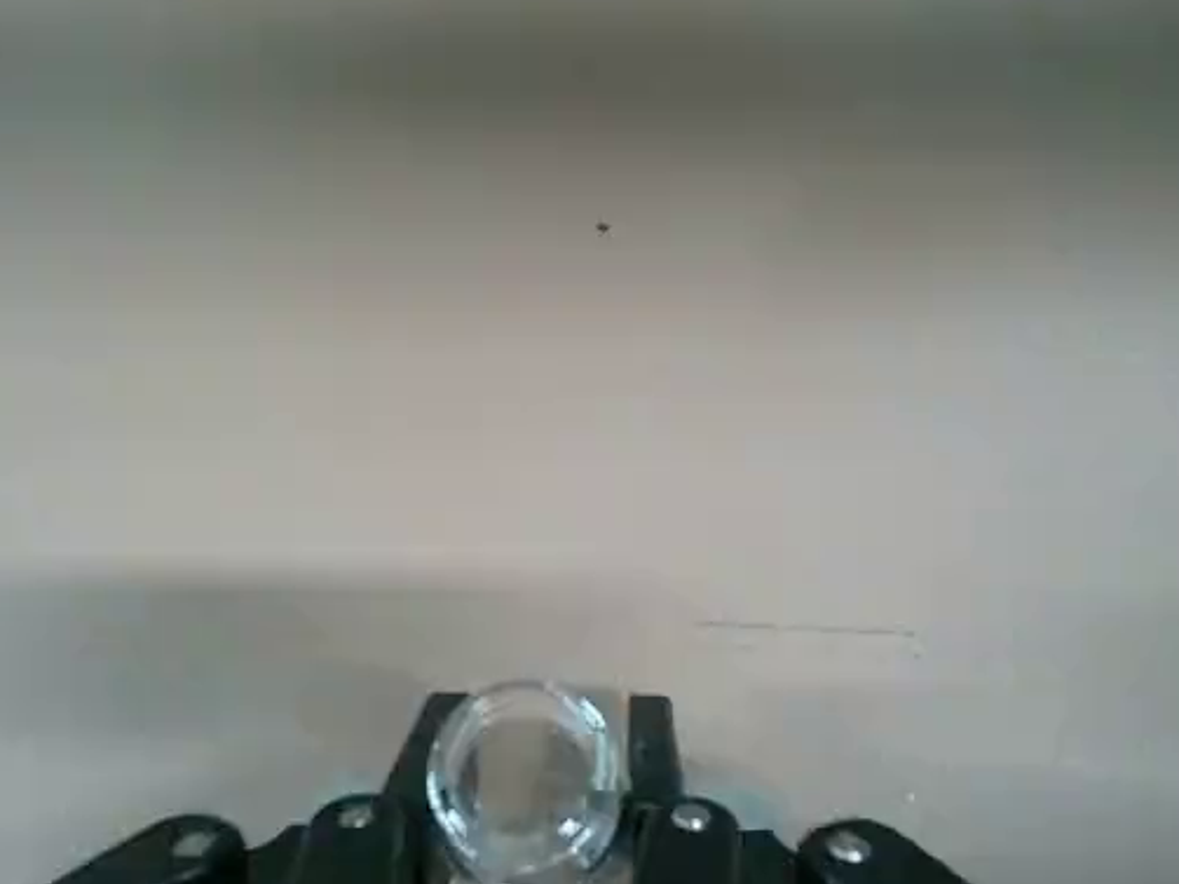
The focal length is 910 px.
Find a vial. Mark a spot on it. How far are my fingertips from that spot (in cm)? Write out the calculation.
Where the fingertips would meet: at (551, 741), depth ≈ 15.6 cm
Vial: at (526, 760), depth ≈ 12.6 cm
Ahead = object depth - fingertip depth = 12.6 - 15.6 = -3.0 cm
Right of the fingertips ≈ -0.2 cm
Down from the fingertips ≈ -0.7 cm
Distance = sqrt(ahead^2 + right^2 + down^2) = sqrt((-3.0)^2 + (-0.2)^2 + (-0.7)^2) = 3.1 cm
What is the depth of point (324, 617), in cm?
19.9
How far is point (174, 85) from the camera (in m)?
0.291
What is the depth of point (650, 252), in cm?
24.7
